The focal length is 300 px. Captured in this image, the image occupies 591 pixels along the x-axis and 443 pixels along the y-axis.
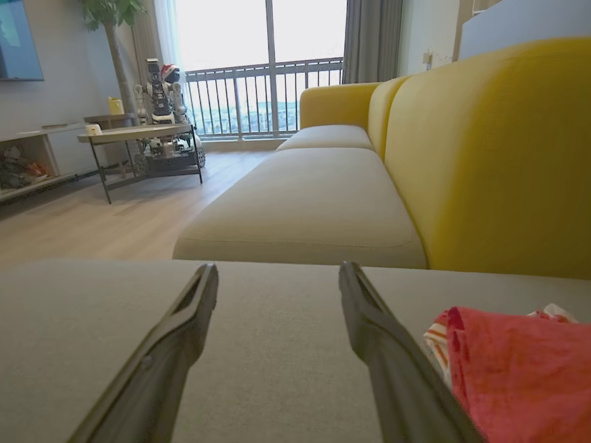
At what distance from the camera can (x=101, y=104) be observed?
3.075 metres

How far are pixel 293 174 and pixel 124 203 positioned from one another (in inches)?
62.01

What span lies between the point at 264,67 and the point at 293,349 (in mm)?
4142

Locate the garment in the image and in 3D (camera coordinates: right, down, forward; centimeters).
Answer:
[550,369], at (16.7, 9.7, 19.7)

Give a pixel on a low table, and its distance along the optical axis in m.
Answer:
(144, 135), 2.088 m

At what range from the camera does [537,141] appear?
1.563 feet

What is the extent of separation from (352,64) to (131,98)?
2445 millimetres

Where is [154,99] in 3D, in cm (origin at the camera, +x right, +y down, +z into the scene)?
(-130.7, -113.5, 281.4)

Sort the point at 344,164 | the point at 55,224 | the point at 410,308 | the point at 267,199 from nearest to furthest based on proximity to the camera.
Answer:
the point at 410,308, the point at 267,199, the point at 344,164, the point at 55,224

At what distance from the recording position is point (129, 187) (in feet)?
8.115

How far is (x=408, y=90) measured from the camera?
3.831 feet

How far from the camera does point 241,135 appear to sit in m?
4.192

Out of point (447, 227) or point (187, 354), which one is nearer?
point (187, 354)

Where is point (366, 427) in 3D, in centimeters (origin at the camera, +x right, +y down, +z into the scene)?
(5.3, 15.4, 21.6)

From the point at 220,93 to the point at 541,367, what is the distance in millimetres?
4429

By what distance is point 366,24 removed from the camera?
11.047ft

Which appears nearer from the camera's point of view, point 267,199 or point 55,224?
point 267,199

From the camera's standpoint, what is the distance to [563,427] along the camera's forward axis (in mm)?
167

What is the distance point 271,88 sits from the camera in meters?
3.931
